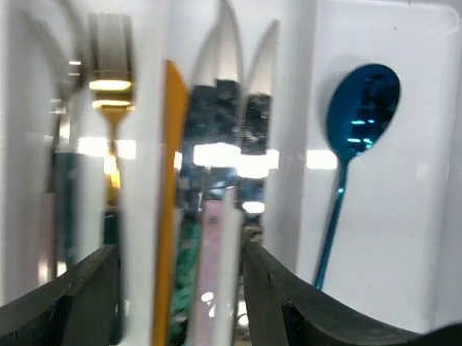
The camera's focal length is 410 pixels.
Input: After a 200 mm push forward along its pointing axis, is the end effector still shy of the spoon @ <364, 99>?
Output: no
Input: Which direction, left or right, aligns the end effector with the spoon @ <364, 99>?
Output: I'd say right.
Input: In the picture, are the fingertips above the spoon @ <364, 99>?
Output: No.
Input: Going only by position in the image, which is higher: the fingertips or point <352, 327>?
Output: The fingertips are higher in the image.
